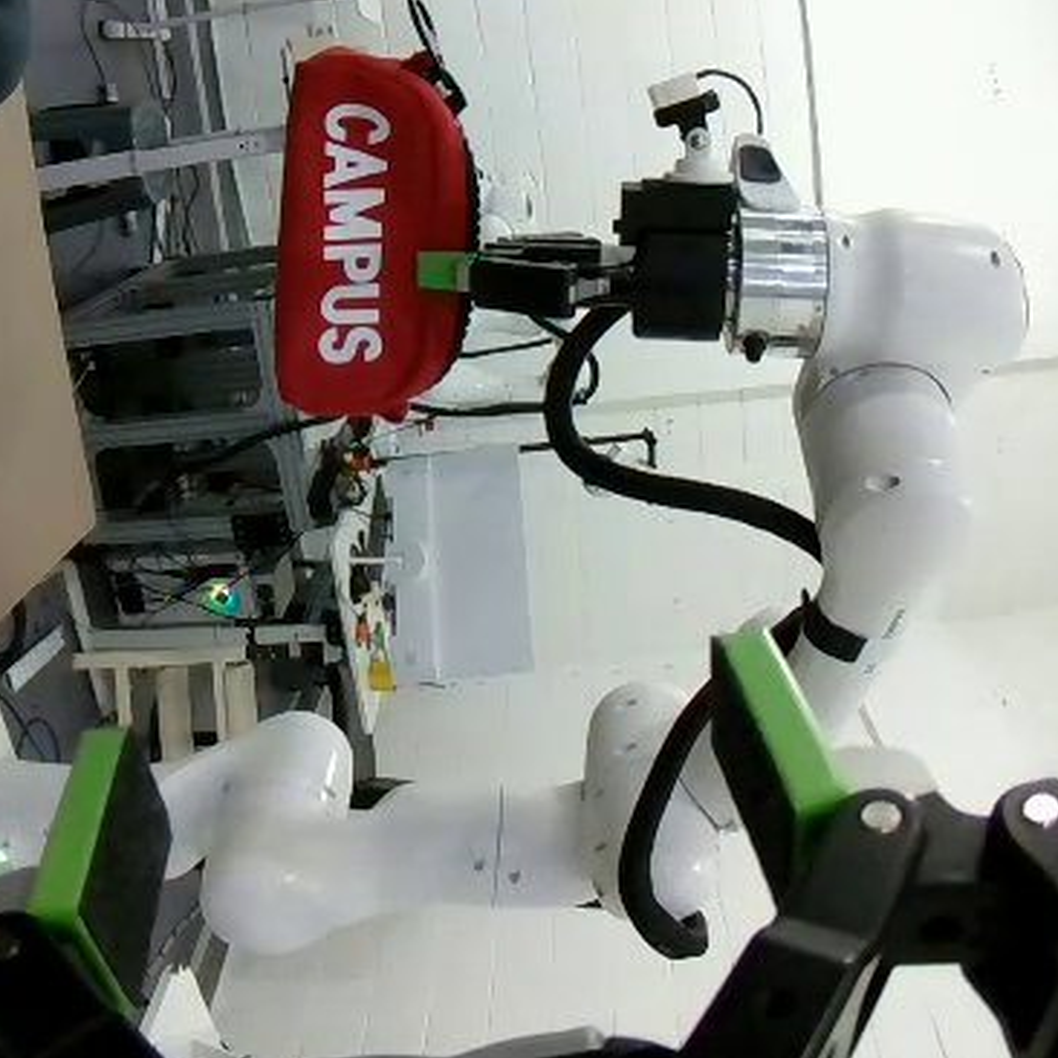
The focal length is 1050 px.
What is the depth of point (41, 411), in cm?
96.4
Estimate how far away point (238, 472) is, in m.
2.978
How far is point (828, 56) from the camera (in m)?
3.829
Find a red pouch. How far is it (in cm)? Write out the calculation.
Pixel: (380, 169)
Edge pixels: (366, 414), (388, 60)
Size in pixels = √((388 − 366)² + (414 − 60)²) = 355 px
Actual size ≈ 20.3 cm
Distance from the camera = focal length × actual size / size in pixels = 1050 × 20.3 / 355 = 60.0 cm
